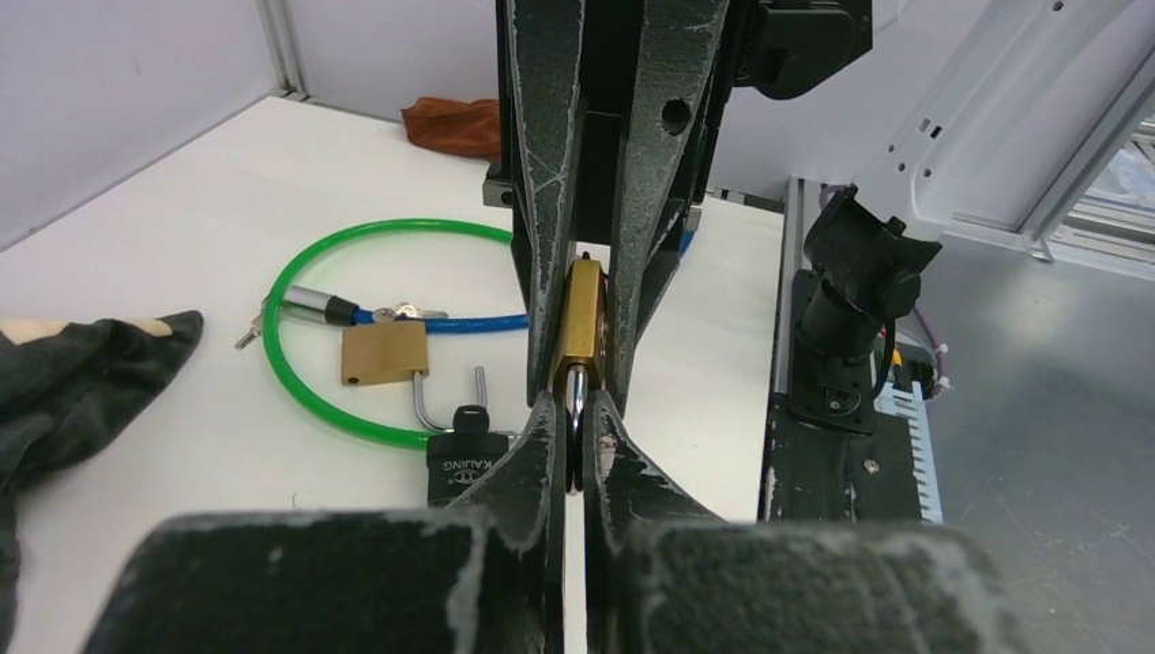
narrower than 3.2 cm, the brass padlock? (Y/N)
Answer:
N
